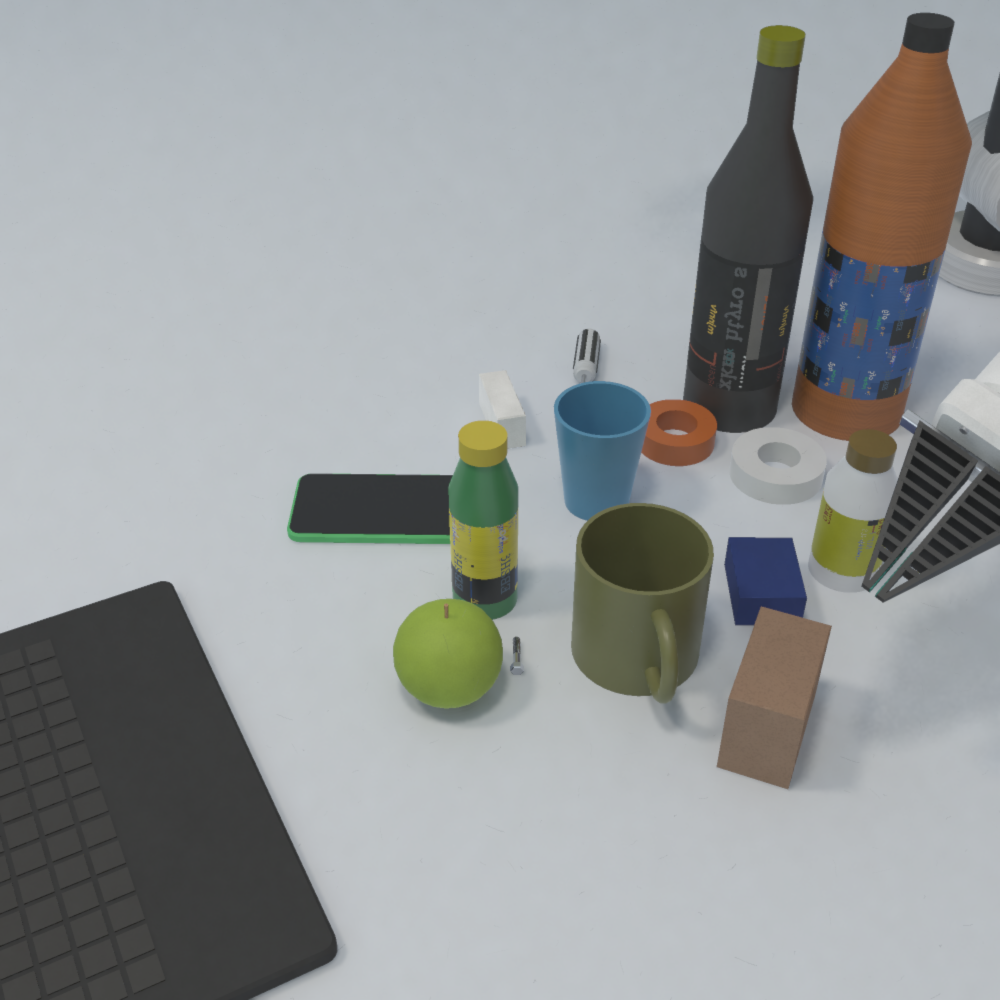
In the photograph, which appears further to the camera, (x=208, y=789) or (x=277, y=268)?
(x=277, y=268)

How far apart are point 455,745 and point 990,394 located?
1.186 ft

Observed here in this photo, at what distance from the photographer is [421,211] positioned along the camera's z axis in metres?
1.281

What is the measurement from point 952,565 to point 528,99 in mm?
1009

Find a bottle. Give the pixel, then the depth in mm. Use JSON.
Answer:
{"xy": [883, 240], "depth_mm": 874}

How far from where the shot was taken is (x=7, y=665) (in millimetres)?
788

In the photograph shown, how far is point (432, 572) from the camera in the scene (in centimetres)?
87.2

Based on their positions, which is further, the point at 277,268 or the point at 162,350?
the point at 277,268

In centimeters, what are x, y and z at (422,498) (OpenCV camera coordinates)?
(-5.7, -0.1, 92.0)

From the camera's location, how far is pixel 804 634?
2.423 feet

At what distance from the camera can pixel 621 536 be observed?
2.639 feet

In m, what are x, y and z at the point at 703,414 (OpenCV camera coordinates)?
(0.159, -0.067, 0.980)

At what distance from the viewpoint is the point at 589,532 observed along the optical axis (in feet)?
2.563

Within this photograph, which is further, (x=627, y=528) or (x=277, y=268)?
(x=277, y=268)

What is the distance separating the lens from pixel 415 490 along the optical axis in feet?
3.041

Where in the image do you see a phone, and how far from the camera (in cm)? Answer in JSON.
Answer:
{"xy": [371, 509], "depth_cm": 91.0}

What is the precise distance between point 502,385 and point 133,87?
812mm

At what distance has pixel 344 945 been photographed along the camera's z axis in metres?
0.655

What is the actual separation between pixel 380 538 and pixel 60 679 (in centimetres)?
23.3
